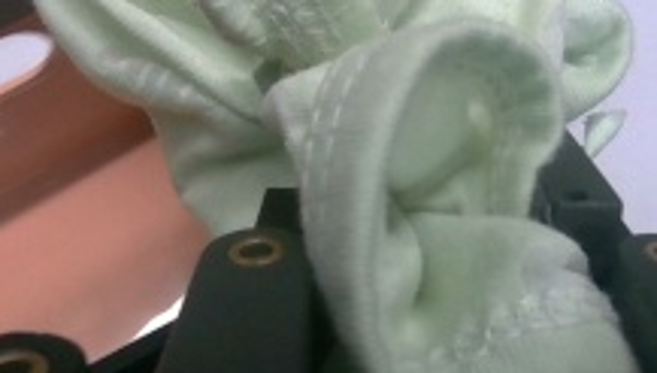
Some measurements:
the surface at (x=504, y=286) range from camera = 7.5 cm
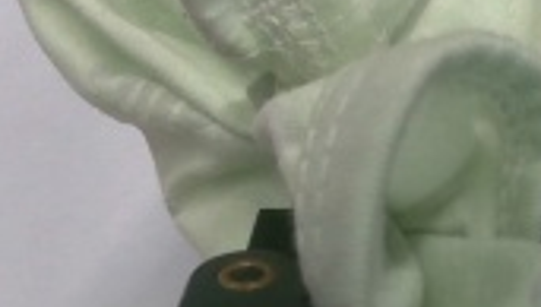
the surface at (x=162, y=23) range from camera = 13.9 cm
